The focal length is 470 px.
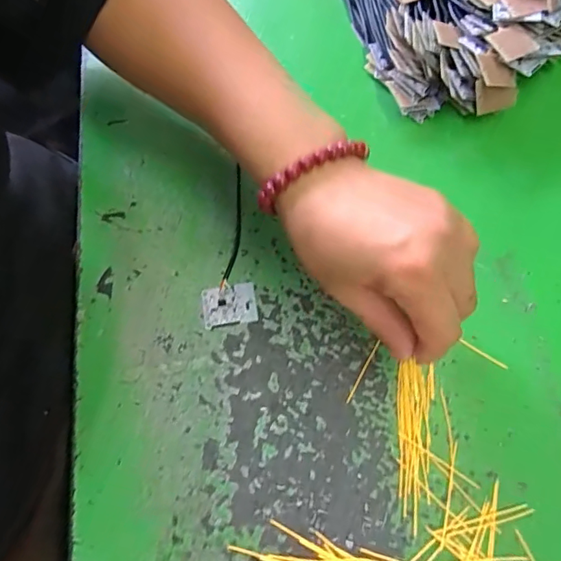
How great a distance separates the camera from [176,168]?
33.4 centimetres

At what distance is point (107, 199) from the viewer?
1.067ft

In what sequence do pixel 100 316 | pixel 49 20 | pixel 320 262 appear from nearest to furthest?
pixel 320 262, pixel 49 20, pixel 100 316

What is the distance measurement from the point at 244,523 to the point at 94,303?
6.03 inches

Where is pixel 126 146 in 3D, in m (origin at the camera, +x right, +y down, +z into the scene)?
(-0.108, -0.096, 0.338)

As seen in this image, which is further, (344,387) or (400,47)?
(400,47)

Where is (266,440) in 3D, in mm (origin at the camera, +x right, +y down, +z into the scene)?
(-7, 89, 284)

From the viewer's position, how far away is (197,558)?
26.9cm

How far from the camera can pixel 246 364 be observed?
29.5 cm

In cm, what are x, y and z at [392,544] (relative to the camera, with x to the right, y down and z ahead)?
(6.1, 13.9, 26.7)

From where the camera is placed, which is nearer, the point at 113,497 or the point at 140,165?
the point at 113,497

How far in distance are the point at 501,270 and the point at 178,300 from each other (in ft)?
0.691

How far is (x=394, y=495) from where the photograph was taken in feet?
0.894

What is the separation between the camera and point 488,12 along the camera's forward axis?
0.314m

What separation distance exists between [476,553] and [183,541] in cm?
15.5

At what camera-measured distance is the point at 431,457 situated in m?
0.275

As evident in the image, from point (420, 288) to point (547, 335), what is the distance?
149 mm

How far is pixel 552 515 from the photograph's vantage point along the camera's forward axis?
0.268 metres

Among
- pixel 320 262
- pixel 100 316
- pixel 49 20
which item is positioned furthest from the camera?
pixel 100 316

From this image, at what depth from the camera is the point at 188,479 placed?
27.9 centimetres

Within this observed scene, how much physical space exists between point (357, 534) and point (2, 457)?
201 millimetres

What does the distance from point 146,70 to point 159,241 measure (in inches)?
4.19

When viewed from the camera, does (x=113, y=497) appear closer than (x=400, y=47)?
Yes
